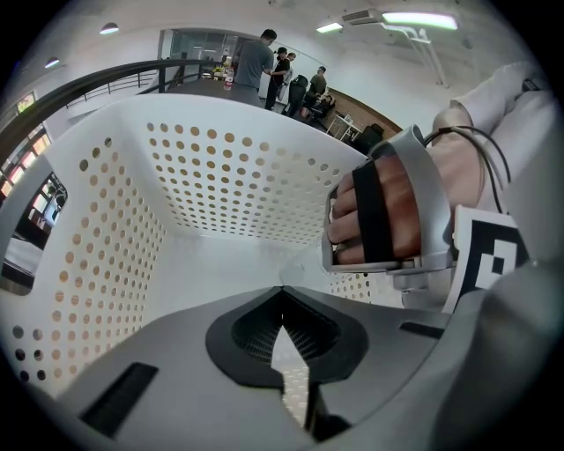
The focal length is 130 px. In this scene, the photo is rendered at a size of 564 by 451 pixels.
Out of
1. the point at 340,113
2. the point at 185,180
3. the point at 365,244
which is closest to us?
the point at 365,244

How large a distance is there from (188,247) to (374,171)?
0.273 metres

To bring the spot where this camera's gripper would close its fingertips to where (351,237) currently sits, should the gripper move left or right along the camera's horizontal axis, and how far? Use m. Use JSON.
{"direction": "right", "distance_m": 0.048}

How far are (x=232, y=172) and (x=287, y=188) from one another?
60mm

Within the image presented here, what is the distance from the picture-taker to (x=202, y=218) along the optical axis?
7.12 inches

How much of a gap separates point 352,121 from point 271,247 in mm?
4638

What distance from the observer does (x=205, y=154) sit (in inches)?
4.09

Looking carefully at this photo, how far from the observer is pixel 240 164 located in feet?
0.380

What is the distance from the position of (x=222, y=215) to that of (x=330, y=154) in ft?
0.497

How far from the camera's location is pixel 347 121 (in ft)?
9.956

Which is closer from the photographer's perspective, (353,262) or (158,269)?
(353,262)

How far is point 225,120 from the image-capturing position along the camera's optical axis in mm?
83

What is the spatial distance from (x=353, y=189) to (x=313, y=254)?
0.626 feet

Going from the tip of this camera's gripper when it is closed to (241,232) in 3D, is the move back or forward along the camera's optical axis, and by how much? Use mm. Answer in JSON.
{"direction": "forward", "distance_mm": 107}

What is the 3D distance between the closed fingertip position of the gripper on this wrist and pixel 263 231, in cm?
11.6

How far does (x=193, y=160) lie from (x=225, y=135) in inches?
1.65

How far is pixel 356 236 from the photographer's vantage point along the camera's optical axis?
93 millimetres

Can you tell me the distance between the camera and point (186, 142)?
0.091 metres

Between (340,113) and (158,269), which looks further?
(340,113)

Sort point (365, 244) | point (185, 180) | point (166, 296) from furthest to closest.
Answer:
point (166, 296) → point (185, 180) → point (365, 244)

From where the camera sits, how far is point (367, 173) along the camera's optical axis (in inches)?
3.67

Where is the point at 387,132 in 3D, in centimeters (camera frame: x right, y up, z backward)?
(296.7, 252.2, -266.6)

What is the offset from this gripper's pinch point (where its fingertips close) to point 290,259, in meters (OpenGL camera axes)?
(0.013, -0.018, -0.150)

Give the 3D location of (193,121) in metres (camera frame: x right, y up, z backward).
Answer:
(-0.068, 0.081, -0.079)

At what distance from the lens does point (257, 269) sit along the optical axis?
0.757 feet

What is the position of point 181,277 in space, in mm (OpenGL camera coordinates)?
(-157, -86, -177)

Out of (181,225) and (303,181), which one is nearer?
(303,181)
